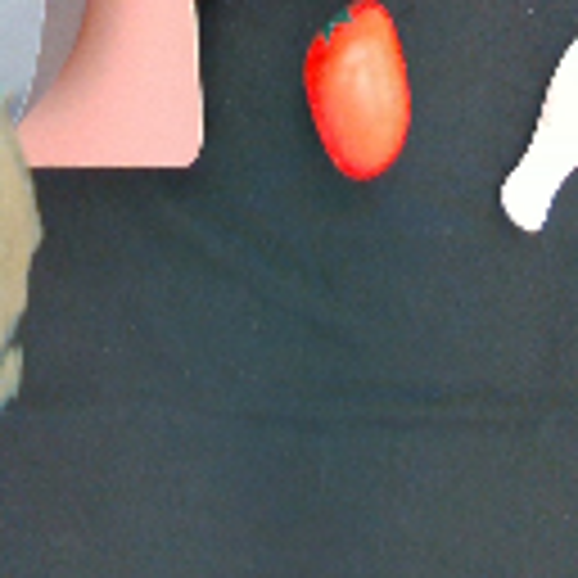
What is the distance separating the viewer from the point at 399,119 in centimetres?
30.3

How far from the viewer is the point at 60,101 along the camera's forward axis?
27.5cm

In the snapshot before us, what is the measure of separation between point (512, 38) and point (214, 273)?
207mm

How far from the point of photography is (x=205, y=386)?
368mm

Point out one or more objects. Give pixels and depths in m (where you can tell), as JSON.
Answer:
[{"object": "tomato", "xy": [358, 88], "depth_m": 0.291}, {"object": "fish", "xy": [544, 155], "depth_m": 0.336}, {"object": "board", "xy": [115, 92]}]

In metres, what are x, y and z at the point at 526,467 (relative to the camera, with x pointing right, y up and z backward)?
(0.171, -0.094, -0.400)

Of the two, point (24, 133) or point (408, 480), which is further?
point (408, 480)

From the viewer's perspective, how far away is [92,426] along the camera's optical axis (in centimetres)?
36.9

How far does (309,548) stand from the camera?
0.404 meters

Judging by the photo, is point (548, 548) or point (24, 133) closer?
point (24, 133)

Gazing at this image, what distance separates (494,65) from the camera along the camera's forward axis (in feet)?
1.084

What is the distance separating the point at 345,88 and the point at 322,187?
0.184 ft

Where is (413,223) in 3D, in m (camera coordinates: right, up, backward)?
(0.080, 0.034, -0.351)

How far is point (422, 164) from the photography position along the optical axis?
343mm

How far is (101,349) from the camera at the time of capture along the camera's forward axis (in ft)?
1.164

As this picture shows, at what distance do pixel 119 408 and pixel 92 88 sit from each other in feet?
0.537

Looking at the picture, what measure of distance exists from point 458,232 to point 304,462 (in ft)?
0.515
